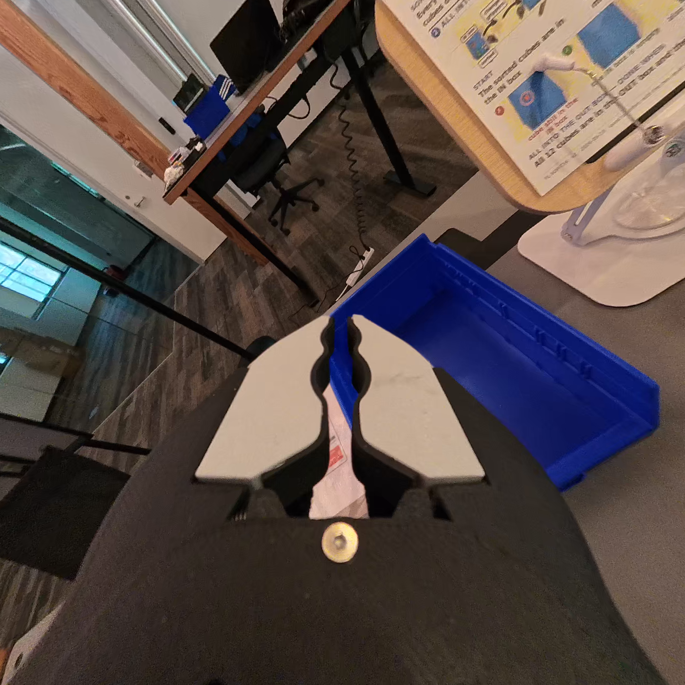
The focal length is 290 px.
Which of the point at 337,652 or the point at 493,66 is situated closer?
the point at 337,652

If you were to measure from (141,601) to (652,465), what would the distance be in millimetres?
361

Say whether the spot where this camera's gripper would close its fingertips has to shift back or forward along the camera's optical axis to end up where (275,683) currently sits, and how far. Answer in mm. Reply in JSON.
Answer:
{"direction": "back", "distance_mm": 106}

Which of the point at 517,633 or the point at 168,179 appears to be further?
the point at 168,179

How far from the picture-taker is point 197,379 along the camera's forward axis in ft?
8.034

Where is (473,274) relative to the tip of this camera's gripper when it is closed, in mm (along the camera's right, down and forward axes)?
(148, -66, 181)

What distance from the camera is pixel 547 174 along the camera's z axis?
218mm

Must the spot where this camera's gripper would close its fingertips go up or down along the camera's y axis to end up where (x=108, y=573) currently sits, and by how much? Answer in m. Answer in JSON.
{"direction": "down", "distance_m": 0.049}

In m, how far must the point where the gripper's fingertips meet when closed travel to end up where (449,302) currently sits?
0.334

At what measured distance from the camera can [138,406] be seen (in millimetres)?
2846

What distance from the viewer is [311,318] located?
1.941m

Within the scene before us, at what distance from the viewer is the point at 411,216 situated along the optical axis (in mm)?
1851

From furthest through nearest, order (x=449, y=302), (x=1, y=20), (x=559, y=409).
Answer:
(x=1, y=20)
(x=449, y=302)
(x=559, y=409)

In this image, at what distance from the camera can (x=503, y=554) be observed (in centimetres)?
4.8

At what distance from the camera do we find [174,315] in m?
1.541

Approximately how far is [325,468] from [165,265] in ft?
19.367

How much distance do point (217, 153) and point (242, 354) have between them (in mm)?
1076

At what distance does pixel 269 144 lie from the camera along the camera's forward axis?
2501 mm

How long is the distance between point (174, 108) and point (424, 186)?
267.0 centimetres

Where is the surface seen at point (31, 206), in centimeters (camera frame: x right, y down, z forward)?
(-424.6, -185.7, 392.0)

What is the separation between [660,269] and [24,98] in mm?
4234

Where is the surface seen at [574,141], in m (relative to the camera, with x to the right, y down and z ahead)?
(0.172, -0.149, 0.213)

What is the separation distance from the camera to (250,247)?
256.1cm

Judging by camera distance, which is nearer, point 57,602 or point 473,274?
point 473,274

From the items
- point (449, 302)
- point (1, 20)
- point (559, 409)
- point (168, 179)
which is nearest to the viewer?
point (559, 409)

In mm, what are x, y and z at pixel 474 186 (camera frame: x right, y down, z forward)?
(236, -279, 513)

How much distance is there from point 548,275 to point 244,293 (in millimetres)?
2653
